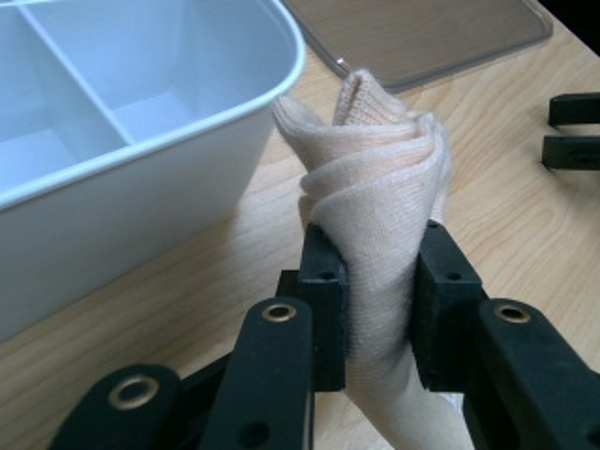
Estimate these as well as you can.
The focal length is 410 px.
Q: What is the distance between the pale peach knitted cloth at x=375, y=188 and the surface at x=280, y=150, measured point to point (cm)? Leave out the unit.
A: 13.4
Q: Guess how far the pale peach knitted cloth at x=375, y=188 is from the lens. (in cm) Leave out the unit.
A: 8.1
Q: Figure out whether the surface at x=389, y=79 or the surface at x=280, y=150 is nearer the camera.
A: surface at x=280, y=150
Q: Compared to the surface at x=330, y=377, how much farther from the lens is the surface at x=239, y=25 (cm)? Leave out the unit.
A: 7.0
